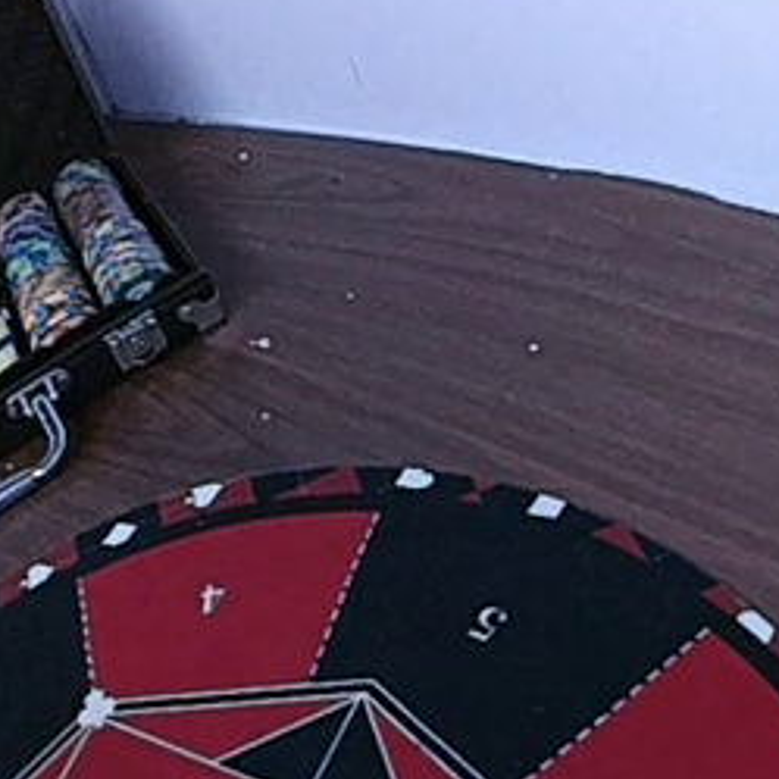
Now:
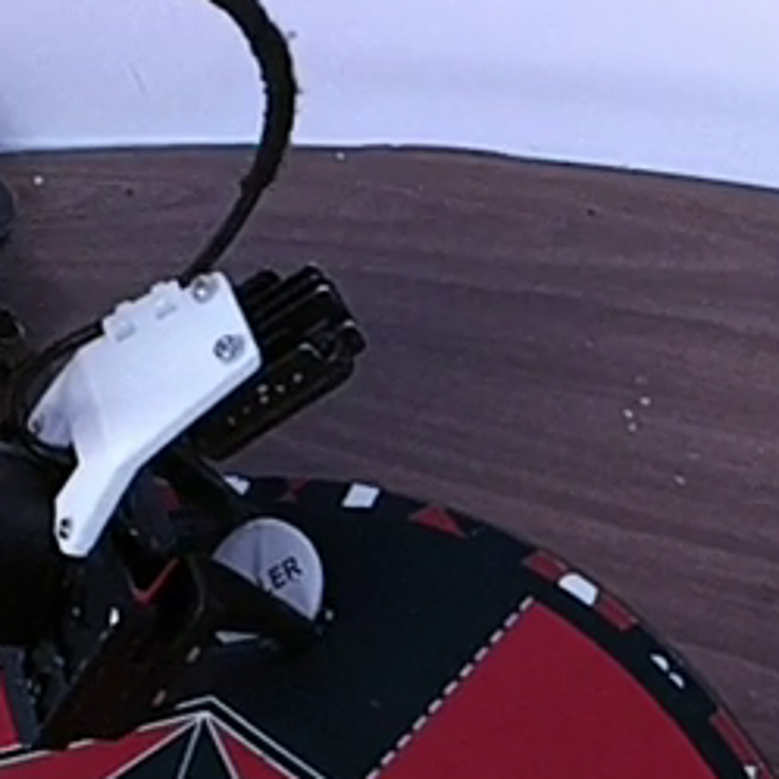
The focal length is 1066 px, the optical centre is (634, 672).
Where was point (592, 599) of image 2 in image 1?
[769, 638]
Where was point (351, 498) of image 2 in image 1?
[537, 508]
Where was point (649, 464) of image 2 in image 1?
out of view
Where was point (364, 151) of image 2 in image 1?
[576, 175]
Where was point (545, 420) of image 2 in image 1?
[738, 460]
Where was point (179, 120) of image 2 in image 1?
[392, 119]
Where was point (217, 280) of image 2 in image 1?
moved
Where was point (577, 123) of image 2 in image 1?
out of view
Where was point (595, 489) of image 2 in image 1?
out of view
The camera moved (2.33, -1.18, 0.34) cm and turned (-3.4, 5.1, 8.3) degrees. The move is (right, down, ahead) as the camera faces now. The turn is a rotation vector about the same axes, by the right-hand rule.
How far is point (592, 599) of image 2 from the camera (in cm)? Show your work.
In image 1: (769, 638)
Lens distortion: small
Corrected for the turn = (769, 638) rotated by (3.4, -5.1, -8.3) degrees = (663, 563)
Parallax in x = 663 − 592 = 71 px
Pixels from centre = 663 − 634 = 29 px
Depth = (focal length × move right − pixels from centre × move ahead) / parallax = (1066 × 2.33 − 29 × 0.34) / 71 = (2483.78 − 9.86) / 71 = 2473.92 / 71 = 34.8 cm
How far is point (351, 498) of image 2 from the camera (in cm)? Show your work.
In image 1: (537, 508)
Lens distortion: too large to triangulate
Depth by eye ≈ 37.7 cm
